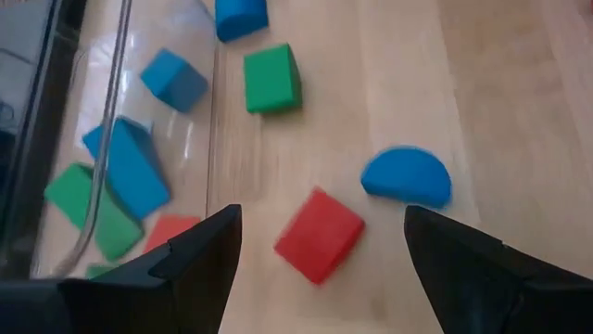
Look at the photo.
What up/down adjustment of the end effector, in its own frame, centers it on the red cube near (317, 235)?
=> 2.2 cm down.
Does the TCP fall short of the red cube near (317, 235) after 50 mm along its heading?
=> no
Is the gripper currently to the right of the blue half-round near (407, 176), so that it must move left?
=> no
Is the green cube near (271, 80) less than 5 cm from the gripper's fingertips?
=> no
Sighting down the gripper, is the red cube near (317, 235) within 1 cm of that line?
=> no
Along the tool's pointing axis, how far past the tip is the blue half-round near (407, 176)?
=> Approx. 2.4 cm.
